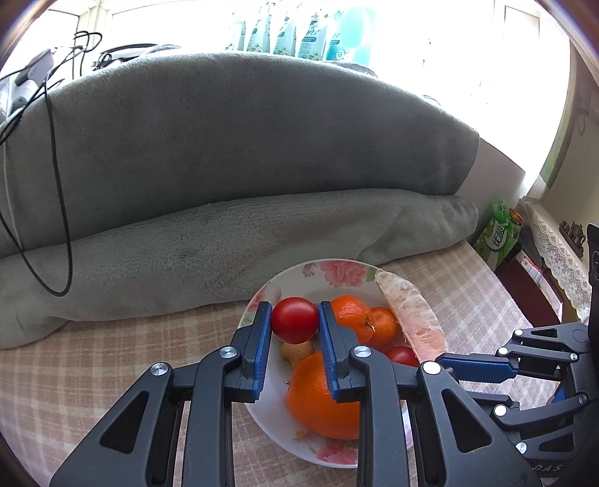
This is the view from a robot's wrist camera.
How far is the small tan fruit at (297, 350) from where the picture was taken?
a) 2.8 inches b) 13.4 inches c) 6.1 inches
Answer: c
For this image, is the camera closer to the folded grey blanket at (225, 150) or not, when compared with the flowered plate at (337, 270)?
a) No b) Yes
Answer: b
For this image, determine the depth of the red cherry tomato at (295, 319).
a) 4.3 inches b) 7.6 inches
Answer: a
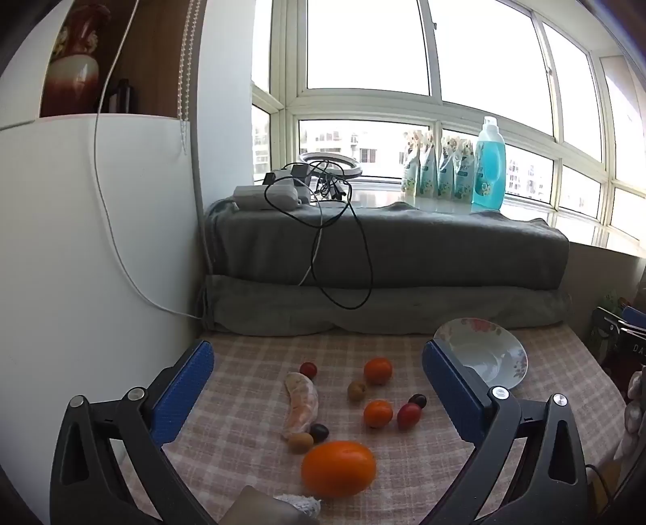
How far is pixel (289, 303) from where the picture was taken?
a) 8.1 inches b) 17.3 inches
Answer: b
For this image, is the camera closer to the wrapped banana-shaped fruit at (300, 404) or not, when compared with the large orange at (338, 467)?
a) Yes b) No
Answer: b
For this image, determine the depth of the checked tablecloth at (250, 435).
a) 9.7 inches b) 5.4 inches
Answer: a
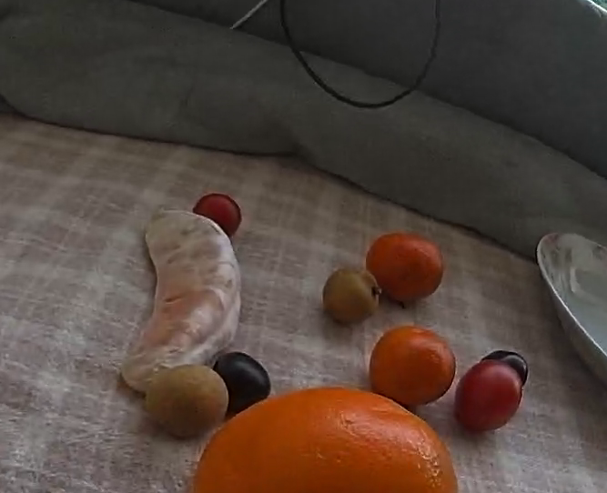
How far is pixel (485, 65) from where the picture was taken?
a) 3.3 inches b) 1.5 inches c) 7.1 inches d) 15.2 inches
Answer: d
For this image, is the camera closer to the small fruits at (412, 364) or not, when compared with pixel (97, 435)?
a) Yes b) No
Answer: b
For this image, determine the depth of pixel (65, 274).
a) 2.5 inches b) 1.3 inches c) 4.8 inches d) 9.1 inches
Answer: d
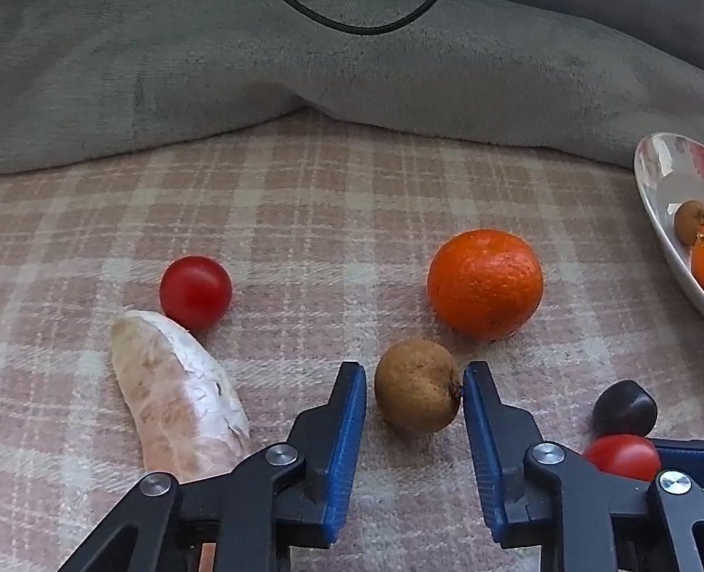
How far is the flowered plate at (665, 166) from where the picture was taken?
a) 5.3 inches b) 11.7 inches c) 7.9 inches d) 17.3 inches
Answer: c
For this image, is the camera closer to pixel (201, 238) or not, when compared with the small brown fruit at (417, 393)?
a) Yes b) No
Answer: b
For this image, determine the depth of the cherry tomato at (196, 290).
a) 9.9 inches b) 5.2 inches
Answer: b
